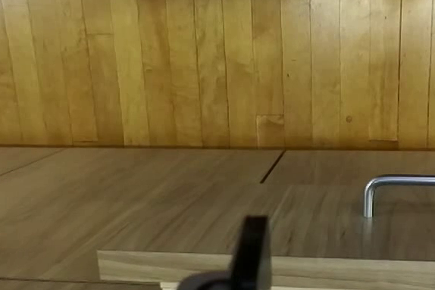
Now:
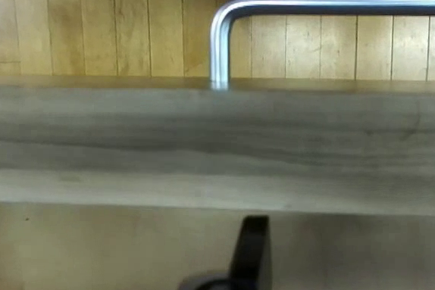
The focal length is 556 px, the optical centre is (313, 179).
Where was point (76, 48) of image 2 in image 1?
[161, 21]
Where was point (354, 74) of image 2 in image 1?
[399, 37]
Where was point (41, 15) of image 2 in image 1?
out of view
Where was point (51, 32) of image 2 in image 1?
[139, 7]
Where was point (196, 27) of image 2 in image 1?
[262, 0]
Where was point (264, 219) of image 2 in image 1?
on the gripper
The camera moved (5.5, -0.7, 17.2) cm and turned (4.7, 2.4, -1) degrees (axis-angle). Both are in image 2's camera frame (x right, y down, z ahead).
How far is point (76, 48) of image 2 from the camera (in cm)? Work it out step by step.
Match in image 1: (161, 21)
Lens distortion: small
With the camera's turn undone = (161, 21) rotated by (-4.7, -2.4, 1) degrees = (141, 65)
Parallax in x = 141 − 76 = 65 px
Pixels from centre = 141 − 313 = -172 px
Depth = (focal length × move right − pixels from centre × move ahead) ÷ parallax = (556 × 5.5 − (-172) × 17.2) ÷ 65 = (3058 − (-2958.4)) ÷ 65 = 6016.4 ÷ 65 = 92.6 cm
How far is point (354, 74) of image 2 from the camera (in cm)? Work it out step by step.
Match in image 1: (399, 37)
Lens distortion: small
With the camera's turn undone = (399, 37) rotated by (-4.7, -2.4, 1) degrees = (376, 87)
Parallax in x = 376 − 354 = 22 px
Pixels from centre = 376 − 313 = 63 px
Depth = (focal length × move right − pixels from centre × move ahead) ÷ parallax = (556 × 5.5 − 63 × 17.2) ÷ 22 = (3058 − 1083.6) ÷ 22 = 1974.4 ÷ 22 = 89.7 cm
